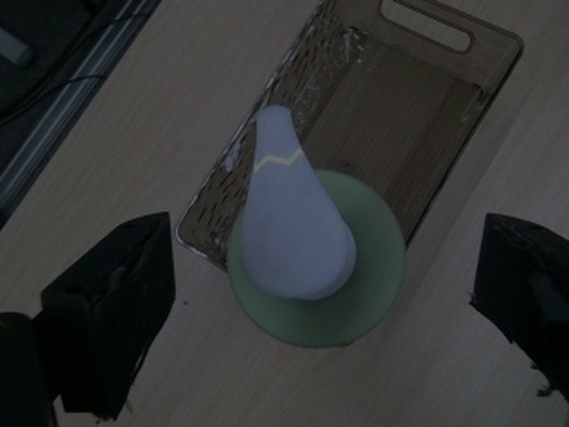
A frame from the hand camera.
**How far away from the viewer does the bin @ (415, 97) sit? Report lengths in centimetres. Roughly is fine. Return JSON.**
{"result_cm": 36}

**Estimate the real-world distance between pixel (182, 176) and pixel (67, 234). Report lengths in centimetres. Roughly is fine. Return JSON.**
{"result_cm": 13}

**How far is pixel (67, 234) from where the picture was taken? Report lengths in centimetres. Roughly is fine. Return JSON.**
{"result_cm": 40}

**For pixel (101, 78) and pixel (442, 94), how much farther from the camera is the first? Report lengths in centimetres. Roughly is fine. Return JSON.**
{"result_cm": 78}

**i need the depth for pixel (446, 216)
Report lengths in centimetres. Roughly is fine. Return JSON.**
{"result_cm": 34}

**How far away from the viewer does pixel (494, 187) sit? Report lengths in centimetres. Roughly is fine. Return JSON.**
{"result_cm": 34}

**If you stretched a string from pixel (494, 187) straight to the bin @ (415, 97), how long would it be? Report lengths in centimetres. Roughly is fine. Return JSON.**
{"result_cm": 11}

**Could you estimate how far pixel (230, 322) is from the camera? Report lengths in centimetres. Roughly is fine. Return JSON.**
{"result_cm": 36}

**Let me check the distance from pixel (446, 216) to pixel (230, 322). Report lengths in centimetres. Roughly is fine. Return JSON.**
{"result_cm": 22}

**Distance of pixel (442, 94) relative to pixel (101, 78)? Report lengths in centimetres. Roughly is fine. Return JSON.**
{"result_cm": 108}

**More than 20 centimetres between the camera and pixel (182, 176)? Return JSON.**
{"result": true}

